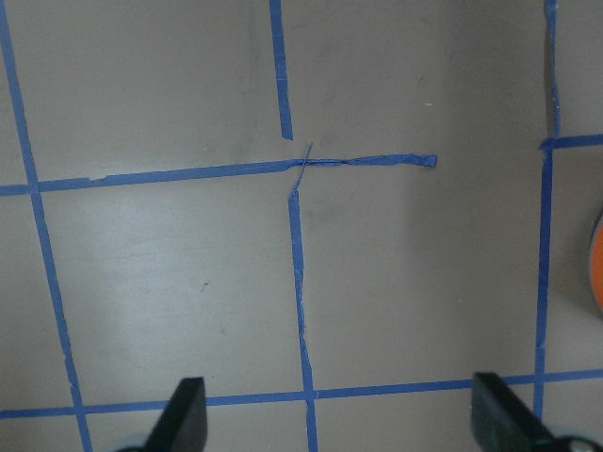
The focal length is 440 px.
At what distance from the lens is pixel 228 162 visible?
40.8 cm

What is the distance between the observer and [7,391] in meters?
0.46

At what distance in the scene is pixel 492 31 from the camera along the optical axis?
1.252 ft

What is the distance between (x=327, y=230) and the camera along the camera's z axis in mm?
422

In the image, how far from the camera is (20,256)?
1.407 feet

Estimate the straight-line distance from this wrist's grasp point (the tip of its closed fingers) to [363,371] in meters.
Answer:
0.31

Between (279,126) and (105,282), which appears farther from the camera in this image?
(105,282)

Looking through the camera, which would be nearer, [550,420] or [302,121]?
[302,121]

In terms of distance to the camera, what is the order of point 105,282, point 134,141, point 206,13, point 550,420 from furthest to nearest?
point 550,420
point 105,282
point 134,141
point 206,13

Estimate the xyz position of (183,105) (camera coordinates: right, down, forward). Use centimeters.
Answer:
(-11.3, -10.7, 39.7)

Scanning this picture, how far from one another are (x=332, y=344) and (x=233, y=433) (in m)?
0.15

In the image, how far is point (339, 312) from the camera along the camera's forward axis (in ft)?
1.44

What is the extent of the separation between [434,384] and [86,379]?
1.206 feet

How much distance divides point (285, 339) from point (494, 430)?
0.33 meters

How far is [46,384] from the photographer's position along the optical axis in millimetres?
461

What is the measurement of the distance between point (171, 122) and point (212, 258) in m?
0.13

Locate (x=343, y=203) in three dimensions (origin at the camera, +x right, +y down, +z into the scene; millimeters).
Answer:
(35, -18, 416)

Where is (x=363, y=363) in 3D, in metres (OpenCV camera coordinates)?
(0.058, 0.145, 0.452)

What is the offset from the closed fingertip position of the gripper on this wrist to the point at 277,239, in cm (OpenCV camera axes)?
(-4.0, -4.4, 26.4)

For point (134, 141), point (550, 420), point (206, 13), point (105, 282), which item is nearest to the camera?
point (206, 13)

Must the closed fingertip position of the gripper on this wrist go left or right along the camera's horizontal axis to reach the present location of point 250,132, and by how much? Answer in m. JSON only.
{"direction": "left", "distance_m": 0.063}

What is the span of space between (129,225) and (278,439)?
277 mm

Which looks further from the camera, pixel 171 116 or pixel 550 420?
pixel 550 420

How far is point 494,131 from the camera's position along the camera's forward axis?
1.312 feet

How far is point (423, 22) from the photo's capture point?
380 mm

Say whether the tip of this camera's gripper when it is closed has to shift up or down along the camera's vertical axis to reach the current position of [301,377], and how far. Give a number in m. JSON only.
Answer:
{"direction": "down", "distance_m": 0.101}

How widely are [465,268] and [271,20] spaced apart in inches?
11.61
